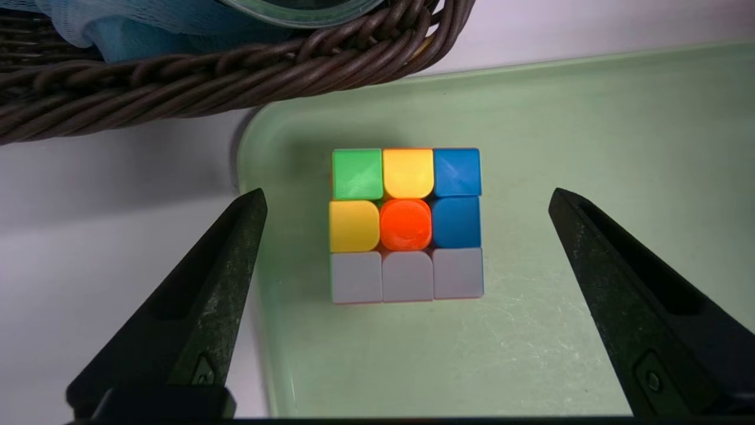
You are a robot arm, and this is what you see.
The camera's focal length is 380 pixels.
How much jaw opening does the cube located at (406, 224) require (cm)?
~1.9 cm
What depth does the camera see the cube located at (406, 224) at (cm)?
~13.9 cm
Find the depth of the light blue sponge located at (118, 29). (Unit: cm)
~12.3 cm
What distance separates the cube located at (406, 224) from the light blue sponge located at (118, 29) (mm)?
~116 mm
